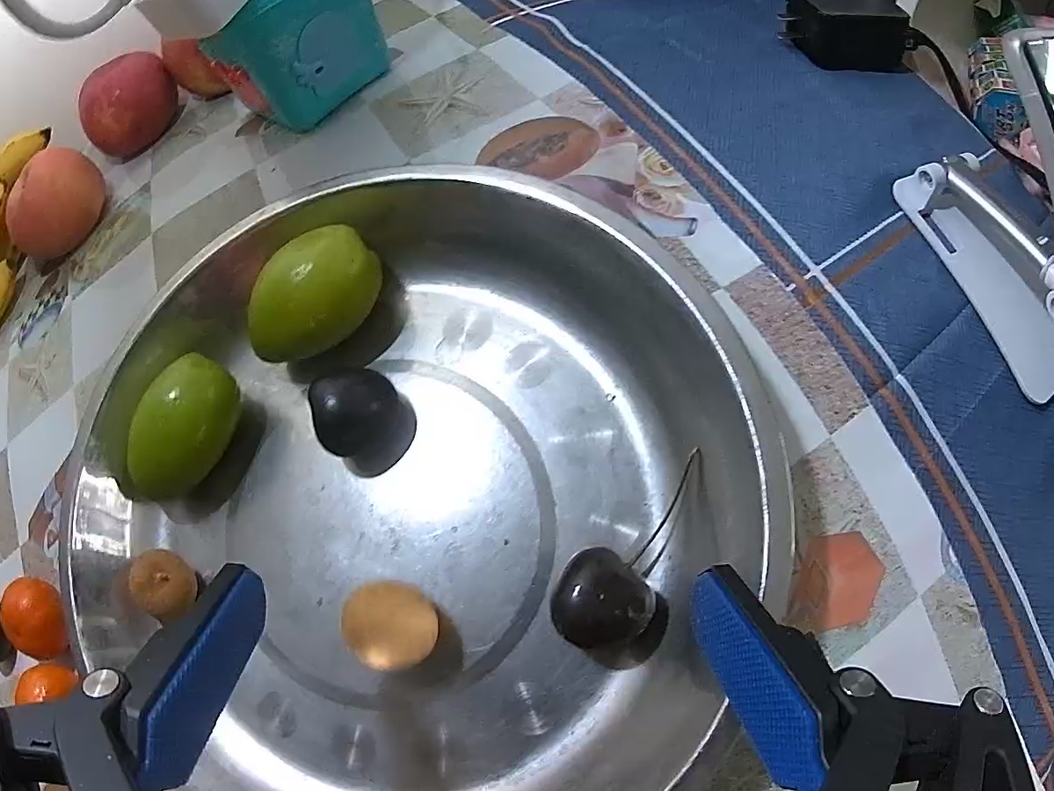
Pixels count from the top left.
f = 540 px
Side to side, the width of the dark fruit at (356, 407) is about 1.1 inches.
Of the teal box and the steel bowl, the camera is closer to the steel bowl.
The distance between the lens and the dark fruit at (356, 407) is 6.1 inches.
